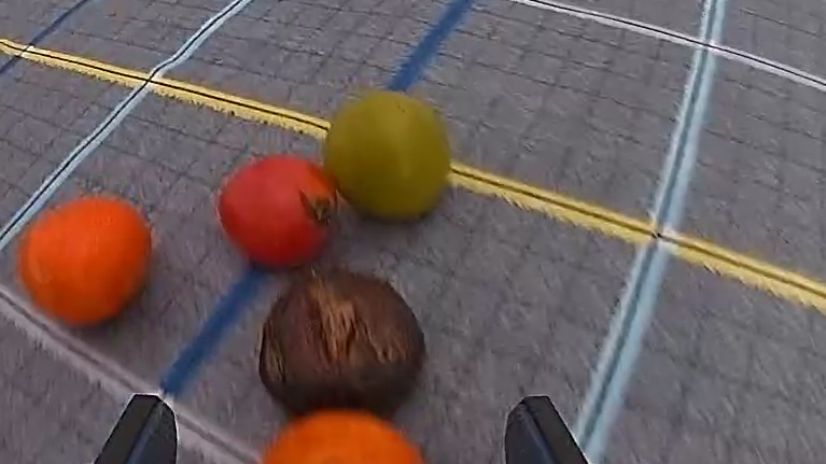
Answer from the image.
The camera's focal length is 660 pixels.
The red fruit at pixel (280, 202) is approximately 34 mm in width.
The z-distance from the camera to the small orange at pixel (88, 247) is 174 mm.
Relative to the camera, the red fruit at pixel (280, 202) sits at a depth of 179 mm.
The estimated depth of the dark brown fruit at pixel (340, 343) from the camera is 150 mm.
